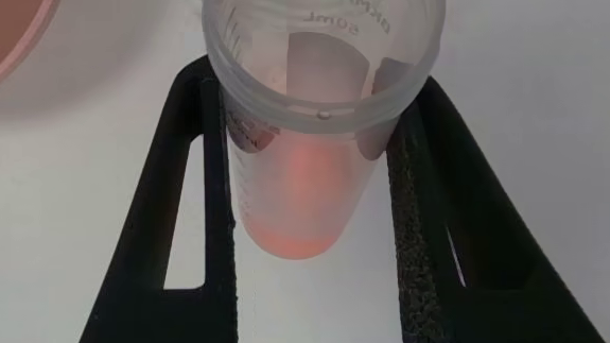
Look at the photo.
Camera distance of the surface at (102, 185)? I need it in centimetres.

27.4 centimetres.

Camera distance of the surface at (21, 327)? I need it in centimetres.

27.6 centimetres.

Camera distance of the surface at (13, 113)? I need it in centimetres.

26.7 centimetres.

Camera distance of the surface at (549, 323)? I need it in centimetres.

7.7 centimetres.

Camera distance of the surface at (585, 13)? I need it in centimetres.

28.8 centimetres.

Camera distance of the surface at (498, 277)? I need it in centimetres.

8.8 centimetres.

